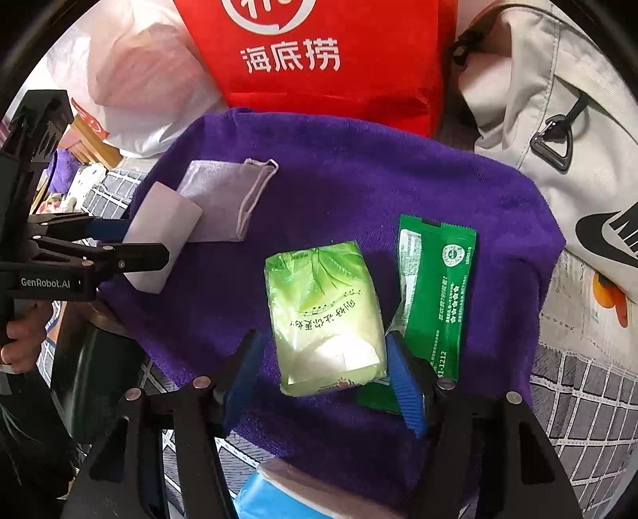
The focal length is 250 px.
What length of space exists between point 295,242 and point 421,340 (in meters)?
0.102

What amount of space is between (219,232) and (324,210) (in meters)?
0.082

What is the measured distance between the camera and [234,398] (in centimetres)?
7.2

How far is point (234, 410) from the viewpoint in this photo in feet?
0.228

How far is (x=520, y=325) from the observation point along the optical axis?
0.329ft

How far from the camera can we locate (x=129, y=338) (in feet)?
0.443

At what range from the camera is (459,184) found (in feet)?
0.489

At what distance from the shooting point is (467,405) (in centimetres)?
6.1

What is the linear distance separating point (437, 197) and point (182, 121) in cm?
28.7

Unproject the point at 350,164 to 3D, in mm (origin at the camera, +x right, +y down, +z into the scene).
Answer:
(20, -85, 181)

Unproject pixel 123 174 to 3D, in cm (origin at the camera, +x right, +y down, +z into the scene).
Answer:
(-31.8, -15.4, 26.7)

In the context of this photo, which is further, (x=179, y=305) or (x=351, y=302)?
(x=179, y=305)

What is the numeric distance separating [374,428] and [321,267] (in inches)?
3.74

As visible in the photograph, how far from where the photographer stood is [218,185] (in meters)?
0.192

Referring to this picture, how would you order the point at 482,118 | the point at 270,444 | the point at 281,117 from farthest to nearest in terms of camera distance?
the point at 281,117
the point at 482,118
the point at 270,444

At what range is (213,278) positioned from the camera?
0.543 ft

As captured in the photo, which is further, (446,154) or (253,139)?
(253,139)

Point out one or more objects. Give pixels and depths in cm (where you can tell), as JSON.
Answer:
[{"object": "red paper bag", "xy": [319, 52]}, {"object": "dark green sachet", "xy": [438, 288], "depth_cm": 13.5}, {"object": "blue pack", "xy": [279, 499]}, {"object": "purple towel", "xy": [358, 180], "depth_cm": 17.8}, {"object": "white sponge block", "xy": [159, 232], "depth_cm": 15.0}, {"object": "mesh drawstring pouch", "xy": [227, 192]}]
